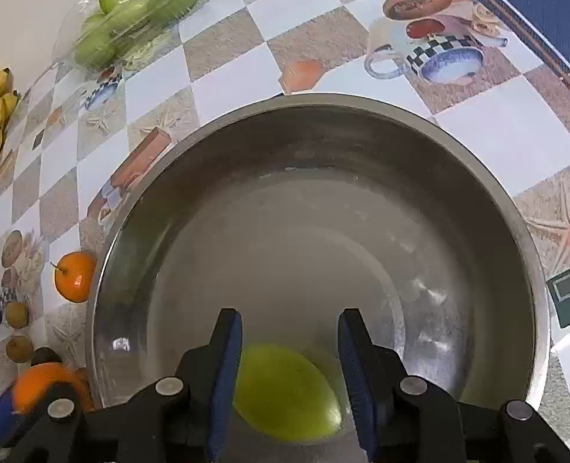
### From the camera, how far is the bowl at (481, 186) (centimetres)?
About 13.1 centimetres

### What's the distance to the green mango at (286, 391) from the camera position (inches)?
About 5.5 inches

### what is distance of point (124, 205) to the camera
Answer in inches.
About 8.0 inches

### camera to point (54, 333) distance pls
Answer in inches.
About 9.7 inches

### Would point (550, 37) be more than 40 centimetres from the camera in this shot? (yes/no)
No

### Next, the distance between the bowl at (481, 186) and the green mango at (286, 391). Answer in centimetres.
About 11.7 centimetres

